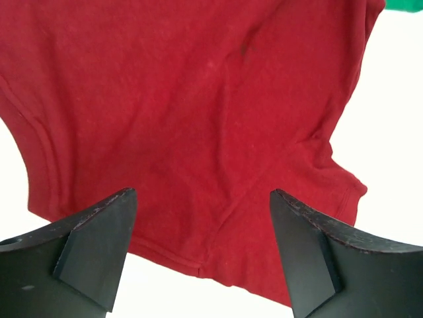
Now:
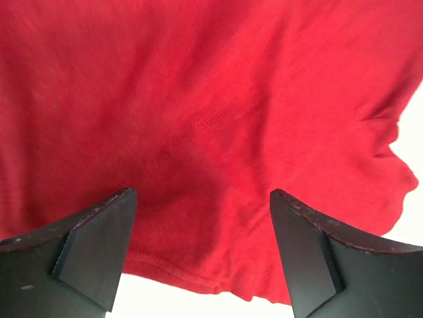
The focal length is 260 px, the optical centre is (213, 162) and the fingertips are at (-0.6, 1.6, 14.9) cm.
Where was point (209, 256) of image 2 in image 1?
[190, 242]
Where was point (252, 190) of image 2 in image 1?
[219, 194]
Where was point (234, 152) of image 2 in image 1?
[202, 166]
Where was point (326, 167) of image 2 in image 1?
[277, 177]
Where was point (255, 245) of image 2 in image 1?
[226, 237]
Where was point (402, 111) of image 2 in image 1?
[332, 132]
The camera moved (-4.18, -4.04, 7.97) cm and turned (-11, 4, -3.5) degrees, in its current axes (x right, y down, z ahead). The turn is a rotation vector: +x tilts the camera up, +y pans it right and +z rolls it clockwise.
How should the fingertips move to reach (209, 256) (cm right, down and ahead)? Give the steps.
Same point in image 1: (190, 242)
Lens distortion: small
With the camera's turn undone = (190, 242) rotated by (11, -4, 3.5) degrees = (170, 188)
Disparity in y = 188 − 256 = -68 px
Pixels from centre = 188 − 162 = 26 px
Depth = (focal length × move down − pixels from centre × move ahead) ÷ disparity = (260 × (-4.04) − 26 × 7.97) ÷ (-68) = (-1050.4 − 207.22) ÷ (-68) = -1257.62 ÷ (-68) = 18.5 cm
Right of the camera = (x − centre x) × depth ÷ focal length = (209 − 213) × 18.5 ÷ 260 = -0.3 cm
Down from the camera = (y − centre y) × depth ÷ focal length = (256 − 162) × 18.5 ÷ 260 = 6.7 cm
From the fingertips = (right, down, depth) − fingertips = (-0.3, 6.7, 18.5) − (-0.6, 1.6, 14.9) = (0.3, 5.1, 3.6) cm
Would the fingertips close on that exact spot? no
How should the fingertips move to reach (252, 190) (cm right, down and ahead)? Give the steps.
Same point in image 1: (219, 194)
Lens distortion: small
With the camera's turn undone = (219, 194) rotated by (11, -4, 3.5) degrees = (200, 144)
Disparity in x = 200 − 252 = -52 px
Pixels from centre = 200 − 213 = -13 px
Depth = (focal length × move right − pixels from centre × move ahead) ÷ disparity = (260 × (-4.18) − (-13) × 7.97) ÷ (-52) = (-1086.8 − (-103.61)) ÷ (-52) = -983.19 ÷ (-52) = 18.9 cm
Right of the camera = (x − centre x) × depth ÷ focal length = (252 − 213) × 18.9 ÷ 260 = 2.8 cm
Down from the camera = (y − centre y) × depth ÷ focal length = (190 − 162) × 18.9 ÷ 260 = 2.0 cm
From the fingertips = (right, down, depth) − fingertips = (2.8, 2.0, 18.9) − (-0.6, 1.6, 14.9) = (3.4, 0.4, 4.0) cm
Would the fingertips close on that exact spot? no
